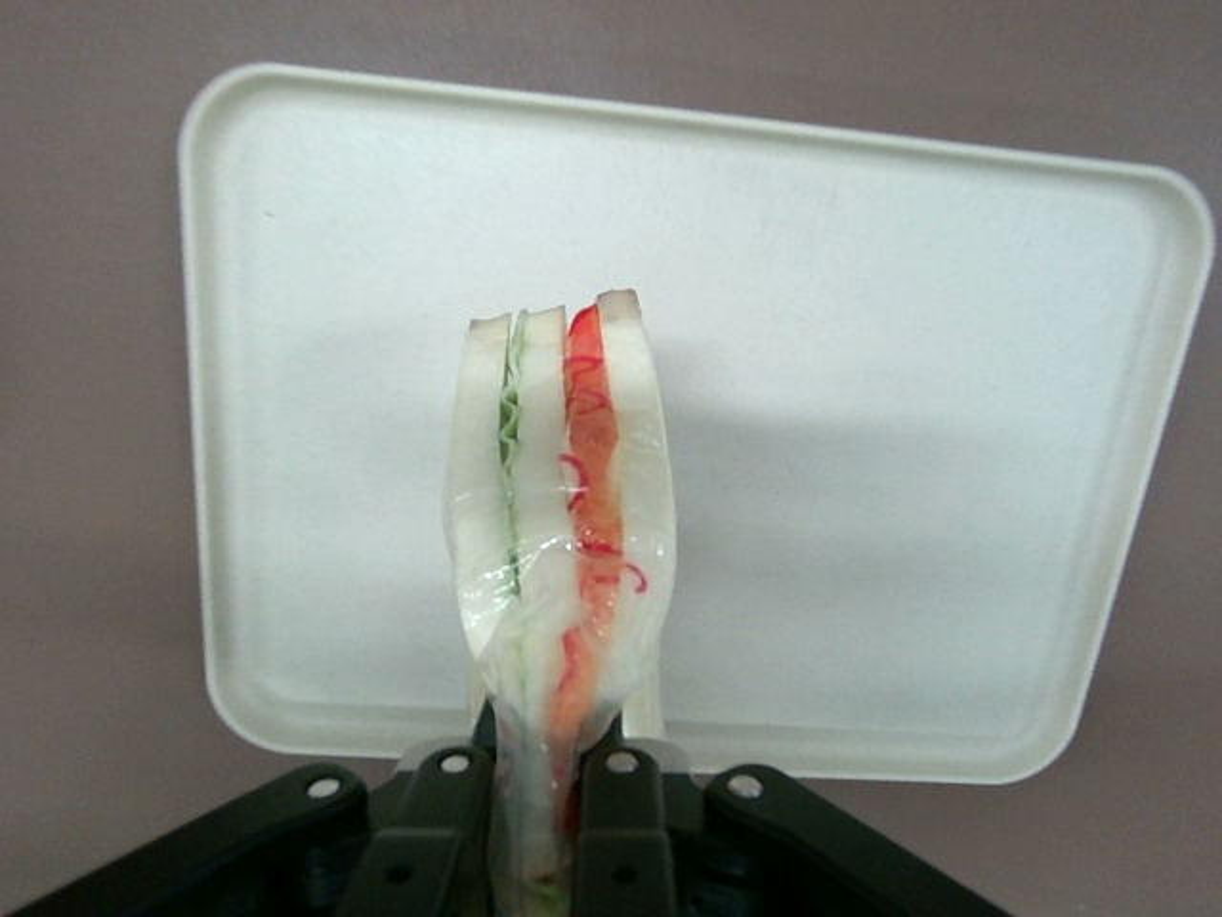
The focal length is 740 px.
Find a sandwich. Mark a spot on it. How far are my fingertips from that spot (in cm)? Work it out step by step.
Where the fingertips would meet: pixel (561, 705), depth: about 16.3 cm
Sandwich: pixel (560, 554), depth: about 13.9 cm
Forward = object depth - fingertip depth = 13.9 - 16.3 = -2.4 cm
Right of the fingertips: about 0.2 cm
Down from the fingertips: about -3.6 cm
Total distance = sqrt(forward^2 + right^2 + down^2) = sqrt((-2.4)^2 + 0.2^2 + (-3.6)^2) = 4.3 cm
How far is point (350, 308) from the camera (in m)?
0.278
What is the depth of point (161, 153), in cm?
26.3
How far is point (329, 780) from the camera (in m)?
0.111
